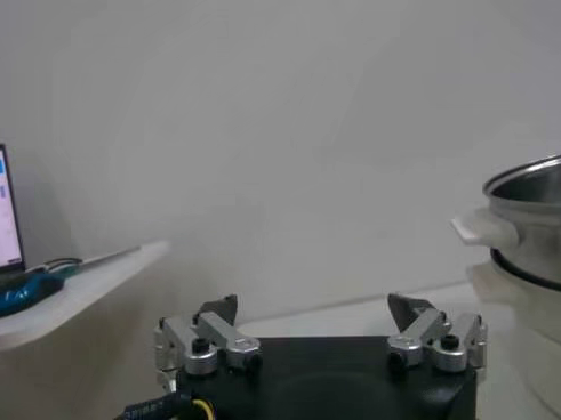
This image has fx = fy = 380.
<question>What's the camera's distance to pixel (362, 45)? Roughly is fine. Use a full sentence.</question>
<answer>From the lens, pixel (362, 45) is about 631 mm away.</answer>
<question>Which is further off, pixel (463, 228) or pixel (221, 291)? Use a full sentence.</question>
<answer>Seen from the camera, of pixel (463, 228) and pixel (221, 291) the further one is pixel (221, 291).</answer>
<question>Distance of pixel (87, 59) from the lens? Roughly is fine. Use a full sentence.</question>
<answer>Measured from the camera, pixel (87, 59) is 713 mm away.</answer>
